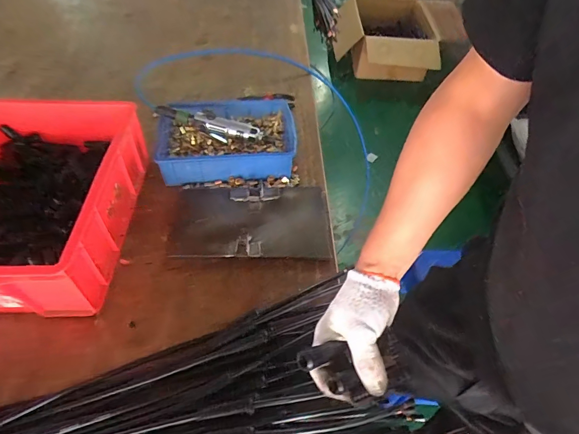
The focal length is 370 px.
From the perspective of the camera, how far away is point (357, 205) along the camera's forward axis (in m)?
1.96

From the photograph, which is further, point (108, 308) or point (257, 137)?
point (257, 137)

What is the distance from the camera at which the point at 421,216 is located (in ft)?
1.39

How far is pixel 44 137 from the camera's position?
791 millimetres

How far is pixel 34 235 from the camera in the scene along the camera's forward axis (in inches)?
24.76

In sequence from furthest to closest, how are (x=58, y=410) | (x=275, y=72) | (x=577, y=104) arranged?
(x=275, y=72), (x=58, y=410), (x=577, y=104)

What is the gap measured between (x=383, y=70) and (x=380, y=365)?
2.35m

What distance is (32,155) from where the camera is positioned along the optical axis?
2.439 ft

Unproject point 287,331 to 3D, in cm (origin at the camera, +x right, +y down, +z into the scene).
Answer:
(-0.3, 17.5, 56.2)

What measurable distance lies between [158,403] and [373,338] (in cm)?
30.6

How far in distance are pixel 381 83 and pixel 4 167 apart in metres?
2.32

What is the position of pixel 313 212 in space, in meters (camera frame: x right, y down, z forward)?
(0.049, -0.009, 0.745)

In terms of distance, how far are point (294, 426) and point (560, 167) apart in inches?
16.24

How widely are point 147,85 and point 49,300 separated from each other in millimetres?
671

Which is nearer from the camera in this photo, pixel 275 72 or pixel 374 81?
pixel 275 72

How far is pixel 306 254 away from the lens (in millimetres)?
691

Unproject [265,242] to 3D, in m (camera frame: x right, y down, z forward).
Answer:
(-0.045, 0.048, 0.695)

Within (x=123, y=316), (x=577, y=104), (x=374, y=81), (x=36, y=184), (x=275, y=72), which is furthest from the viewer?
(x=374, y=81)

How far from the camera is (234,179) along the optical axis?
2.614 ft

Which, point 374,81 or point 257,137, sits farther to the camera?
point 374,81

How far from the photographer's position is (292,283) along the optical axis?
68.2 centimetres

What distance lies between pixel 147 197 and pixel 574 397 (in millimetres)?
757

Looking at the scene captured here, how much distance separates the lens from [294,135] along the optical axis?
84.8cm
